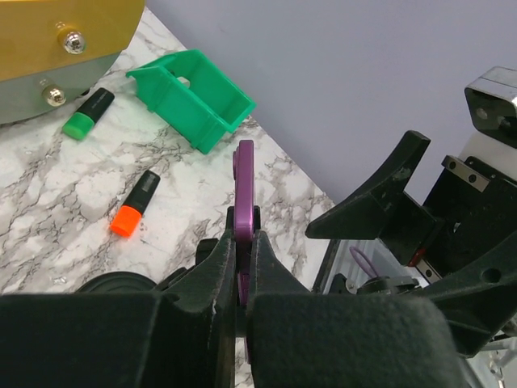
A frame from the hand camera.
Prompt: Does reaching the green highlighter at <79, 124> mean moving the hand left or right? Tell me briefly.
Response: For alignment with the green highlighter at <79, 124>, the direction of travel is left.

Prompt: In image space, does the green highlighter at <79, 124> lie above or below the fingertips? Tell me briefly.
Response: The green highlighter at <79, 124> appears above the fingertips in the image.

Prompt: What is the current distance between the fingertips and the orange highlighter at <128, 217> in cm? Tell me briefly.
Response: The Euclidean distance from the gripper fingertips to the orange highlighter at <128, 217> is 27.5 cm.

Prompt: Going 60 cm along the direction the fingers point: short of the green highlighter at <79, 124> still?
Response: no

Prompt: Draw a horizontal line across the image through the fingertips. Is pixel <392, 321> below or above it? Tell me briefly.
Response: Pixel <392, 321> appears below the fingertips in the image.

